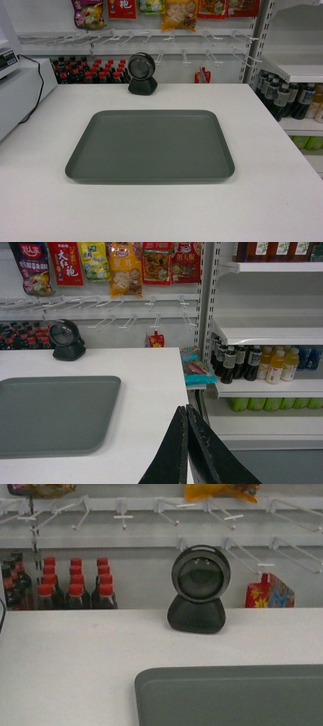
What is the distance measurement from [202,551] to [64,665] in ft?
0.890

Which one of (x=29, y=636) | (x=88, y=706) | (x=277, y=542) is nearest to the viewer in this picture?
(x=88, y=706)

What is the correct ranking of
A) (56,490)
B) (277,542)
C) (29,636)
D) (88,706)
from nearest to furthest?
(88,706), (29,636), (56,490), (277,542)

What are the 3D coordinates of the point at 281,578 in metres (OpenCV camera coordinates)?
(0.336, -0.073, 1.265)

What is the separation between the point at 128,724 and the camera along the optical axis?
0.481 metres

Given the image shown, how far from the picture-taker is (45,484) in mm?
1020

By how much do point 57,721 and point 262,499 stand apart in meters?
0.876

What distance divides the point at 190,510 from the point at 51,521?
359 mm

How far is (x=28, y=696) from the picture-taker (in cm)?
51.5

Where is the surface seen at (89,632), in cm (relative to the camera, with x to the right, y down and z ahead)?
(-11.6, 4.5, 68.3)

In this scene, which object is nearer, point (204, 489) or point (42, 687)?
point (42, 687)

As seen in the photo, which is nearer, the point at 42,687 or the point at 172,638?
the point at 42,687

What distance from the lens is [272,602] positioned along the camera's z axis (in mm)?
1133

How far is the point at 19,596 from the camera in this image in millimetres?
1032

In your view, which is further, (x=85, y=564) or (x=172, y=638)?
(x=85, y=564)

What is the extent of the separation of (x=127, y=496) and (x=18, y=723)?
2.525 feet

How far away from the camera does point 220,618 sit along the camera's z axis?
701 millimetres

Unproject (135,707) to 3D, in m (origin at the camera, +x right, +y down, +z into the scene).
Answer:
(-0.032, 0.125, 0.511)

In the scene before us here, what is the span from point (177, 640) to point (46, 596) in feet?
1.211

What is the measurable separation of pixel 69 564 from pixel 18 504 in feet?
0.637

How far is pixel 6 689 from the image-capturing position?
1.718ft

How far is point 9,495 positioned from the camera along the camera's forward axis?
106.6 cm

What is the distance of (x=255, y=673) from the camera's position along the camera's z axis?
1.904 ft
